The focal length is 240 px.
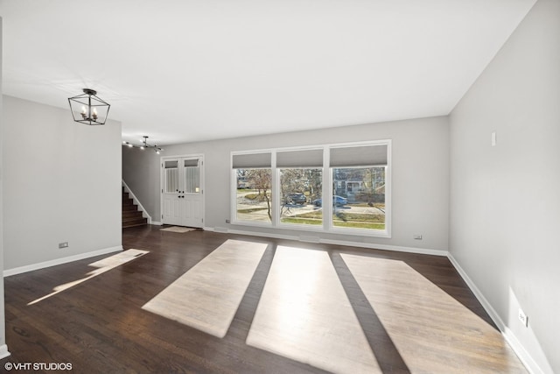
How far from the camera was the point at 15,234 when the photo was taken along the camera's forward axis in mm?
3576

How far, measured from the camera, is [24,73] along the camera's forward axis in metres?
2.80

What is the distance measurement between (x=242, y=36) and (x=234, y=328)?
2659 millimetres

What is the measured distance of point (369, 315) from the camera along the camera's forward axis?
2.51 meters

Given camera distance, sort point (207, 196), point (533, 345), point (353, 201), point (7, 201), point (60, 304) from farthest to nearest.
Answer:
point (207, 196), point (353, 201), point (7, 201), point (60, 304), point (533, 345)

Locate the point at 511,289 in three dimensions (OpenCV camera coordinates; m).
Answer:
(2.01, 0.89, 2.10)

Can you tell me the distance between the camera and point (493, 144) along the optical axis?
246 cm

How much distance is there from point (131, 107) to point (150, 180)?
15.5 feet

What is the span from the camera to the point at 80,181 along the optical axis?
4.35m

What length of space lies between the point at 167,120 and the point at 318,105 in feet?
9.99

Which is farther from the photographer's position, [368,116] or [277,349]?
[368,116]

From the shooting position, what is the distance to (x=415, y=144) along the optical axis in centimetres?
475

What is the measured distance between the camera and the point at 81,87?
319 cm

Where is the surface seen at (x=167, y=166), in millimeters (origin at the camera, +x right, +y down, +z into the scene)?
(-3707, -664, 7953)

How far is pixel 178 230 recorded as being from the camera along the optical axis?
700cm

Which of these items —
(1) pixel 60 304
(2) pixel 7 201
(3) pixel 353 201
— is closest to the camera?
(1) pixel 60 304

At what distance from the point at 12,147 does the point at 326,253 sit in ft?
17.5

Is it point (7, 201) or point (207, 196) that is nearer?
point (7, 201)

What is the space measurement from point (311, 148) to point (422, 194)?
2511 mm

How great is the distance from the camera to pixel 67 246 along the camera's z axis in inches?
165

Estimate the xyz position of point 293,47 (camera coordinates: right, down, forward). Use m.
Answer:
(0.13, -1.32, 2.29)

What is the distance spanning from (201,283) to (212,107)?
277 cm

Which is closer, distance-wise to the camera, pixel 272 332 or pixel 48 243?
pixel 272 332
